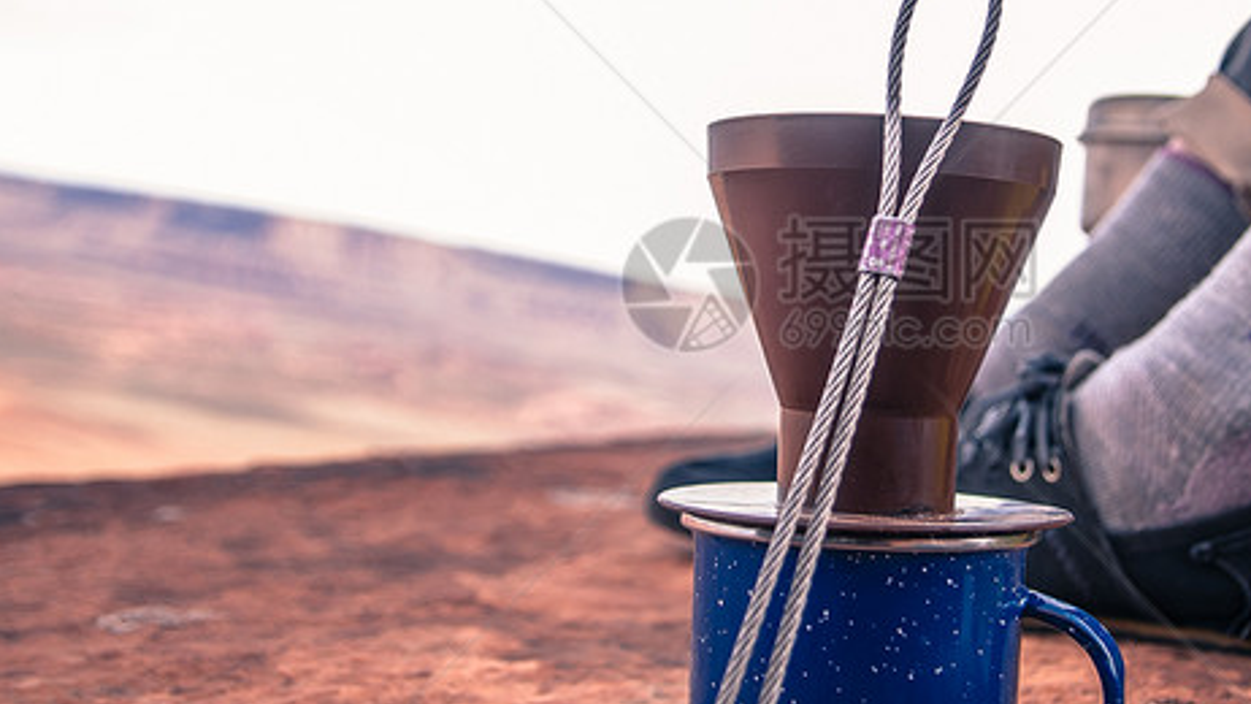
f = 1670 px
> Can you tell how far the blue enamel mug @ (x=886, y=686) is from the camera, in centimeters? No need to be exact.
Around 40 cm.
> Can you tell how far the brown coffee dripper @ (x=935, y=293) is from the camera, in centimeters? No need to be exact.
Around 43 cm.
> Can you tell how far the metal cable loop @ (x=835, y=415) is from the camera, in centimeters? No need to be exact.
Around 40 cm.
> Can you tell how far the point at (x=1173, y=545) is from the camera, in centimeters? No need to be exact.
Around 63 cm.
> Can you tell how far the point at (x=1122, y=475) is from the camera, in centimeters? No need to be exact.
Around 64 cm.
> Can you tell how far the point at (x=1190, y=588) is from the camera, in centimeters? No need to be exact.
Around 63 cm.
